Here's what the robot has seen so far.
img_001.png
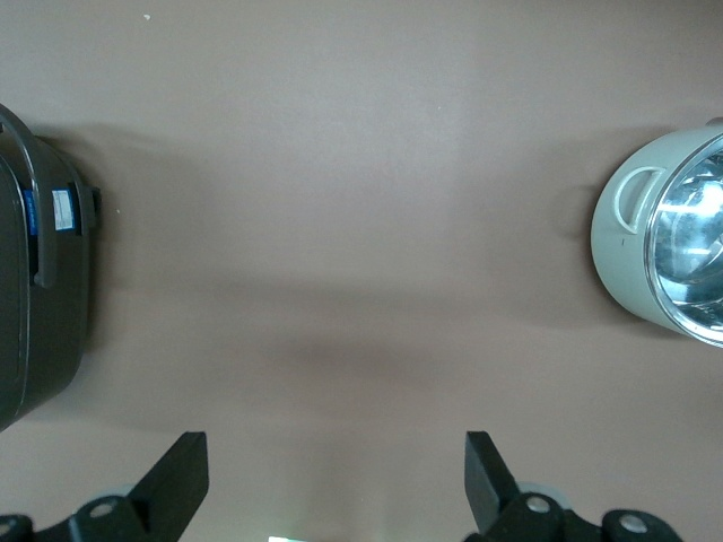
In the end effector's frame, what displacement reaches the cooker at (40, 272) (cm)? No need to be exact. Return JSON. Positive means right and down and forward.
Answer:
{"right_cm": -33, "down_cm": -4, "forward_cm": 29}
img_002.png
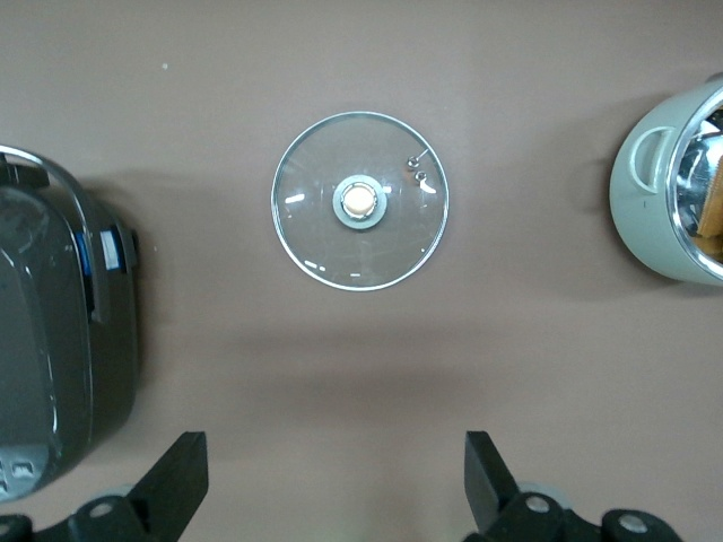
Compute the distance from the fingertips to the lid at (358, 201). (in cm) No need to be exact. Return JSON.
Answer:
{"answer_cm": 41}
